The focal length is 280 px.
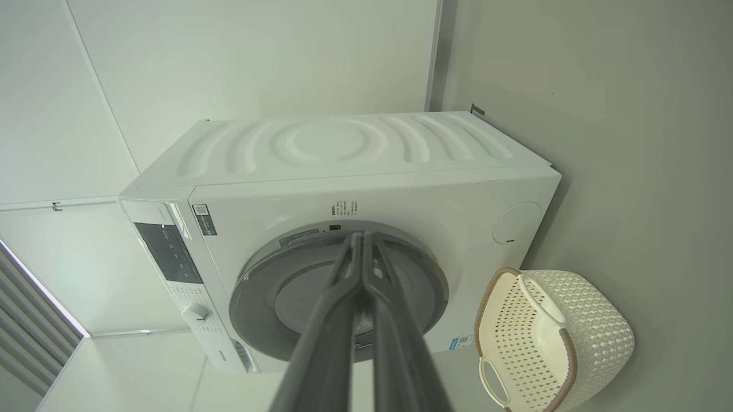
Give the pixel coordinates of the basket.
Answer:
[595,331]

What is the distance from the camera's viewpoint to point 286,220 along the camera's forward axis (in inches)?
16.72

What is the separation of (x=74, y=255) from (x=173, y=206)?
1061 mm

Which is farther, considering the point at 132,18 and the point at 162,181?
the point at 132,18

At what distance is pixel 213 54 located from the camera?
79.2 centimetres

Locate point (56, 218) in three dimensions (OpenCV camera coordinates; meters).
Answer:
(-1.079, 0.055, 0.951)

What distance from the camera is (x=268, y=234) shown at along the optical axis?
17.09 inches

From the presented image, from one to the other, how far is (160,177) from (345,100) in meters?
0.610

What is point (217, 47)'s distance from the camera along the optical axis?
2.574 ft

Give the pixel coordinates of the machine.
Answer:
(458, 200)

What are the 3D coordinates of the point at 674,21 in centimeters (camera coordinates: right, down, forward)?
(33.2, -19.5, 28.2)

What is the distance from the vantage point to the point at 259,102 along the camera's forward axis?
882mm

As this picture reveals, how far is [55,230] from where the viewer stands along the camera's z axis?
0.976 meters

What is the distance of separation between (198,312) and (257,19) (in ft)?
2.446

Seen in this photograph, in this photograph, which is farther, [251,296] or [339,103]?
[339,103]

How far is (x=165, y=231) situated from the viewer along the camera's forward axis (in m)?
0.421

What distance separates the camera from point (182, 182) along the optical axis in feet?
1.419

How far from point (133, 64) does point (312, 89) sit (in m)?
0.497

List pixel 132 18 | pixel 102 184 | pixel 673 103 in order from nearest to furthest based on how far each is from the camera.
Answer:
pixel 673 103
pixel 132 18
pixel 102 184
